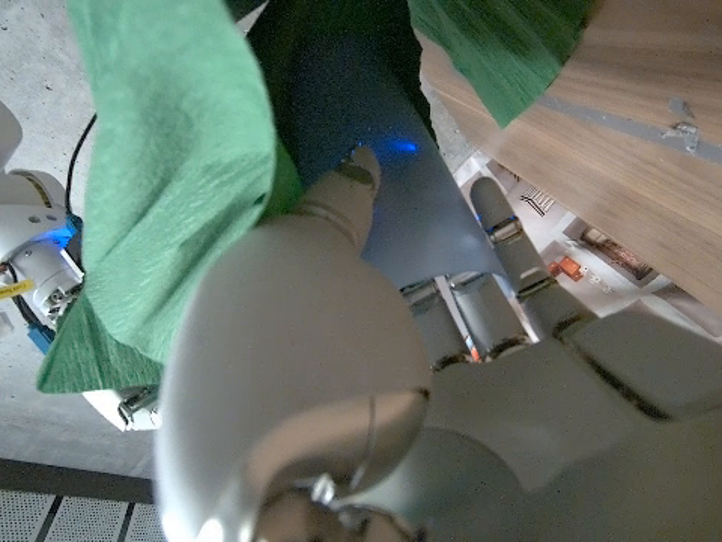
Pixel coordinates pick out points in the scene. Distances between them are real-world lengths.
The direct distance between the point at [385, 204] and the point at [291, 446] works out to 85 mm.
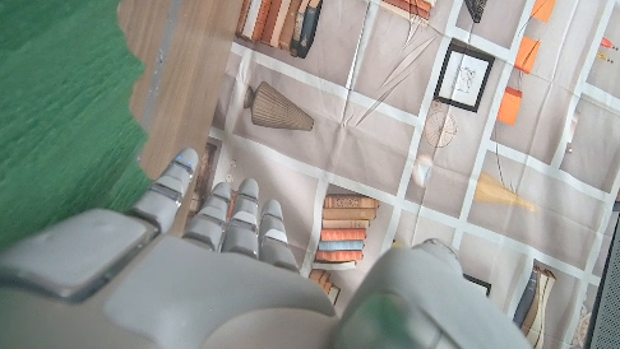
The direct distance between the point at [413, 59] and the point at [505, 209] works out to 336 mm.
